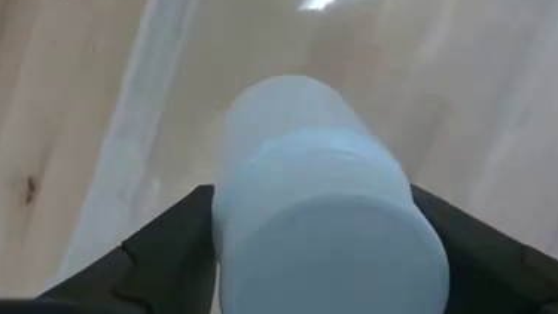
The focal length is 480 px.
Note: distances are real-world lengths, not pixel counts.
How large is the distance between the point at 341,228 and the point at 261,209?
0.041 feet

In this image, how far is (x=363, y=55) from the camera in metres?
0.168

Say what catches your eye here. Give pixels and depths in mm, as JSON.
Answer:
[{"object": "small white cylindrical pill bottle", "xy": [319, 243], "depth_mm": 74}]

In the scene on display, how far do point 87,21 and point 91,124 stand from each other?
3.5 cm

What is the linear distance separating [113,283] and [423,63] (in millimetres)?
140

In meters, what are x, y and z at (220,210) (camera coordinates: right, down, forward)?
(-0.010, 0.009, 0.086)

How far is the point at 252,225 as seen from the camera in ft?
0.241

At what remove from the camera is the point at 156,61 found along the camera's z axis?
0.159 metres

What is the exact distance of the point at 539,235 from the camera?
0.205 meters

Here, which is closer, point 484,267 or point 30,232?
point 484,267

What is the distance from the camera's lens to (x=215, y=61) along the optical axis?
0.162m

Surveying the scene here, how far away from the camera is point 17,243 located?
0.176 m

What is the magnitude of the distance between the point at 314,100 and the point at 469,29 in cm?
8.3

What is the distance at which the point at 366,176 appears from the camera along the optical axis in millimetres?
78

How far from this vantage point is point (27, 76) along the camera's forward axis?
6.12 inches

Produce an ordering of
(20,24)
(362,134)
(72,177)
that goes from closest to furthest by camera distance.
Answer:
(362,134) → (20,24) → (72,177)

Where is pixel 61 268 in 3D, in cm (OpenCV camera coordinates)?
(-8.2, 4.2, 18.2)

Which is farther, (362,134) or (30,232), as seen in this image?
(30,232)
